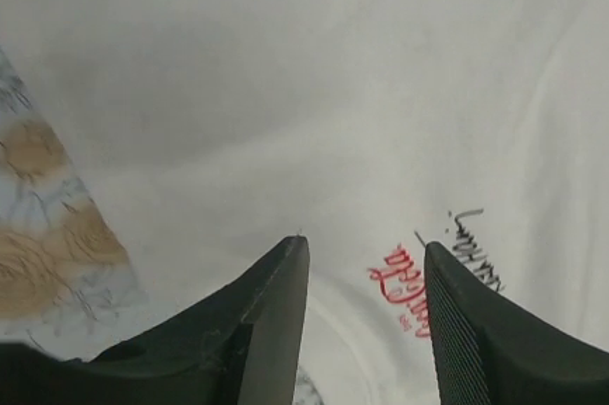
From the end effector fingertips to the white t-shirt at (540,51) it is 10 centimeters.
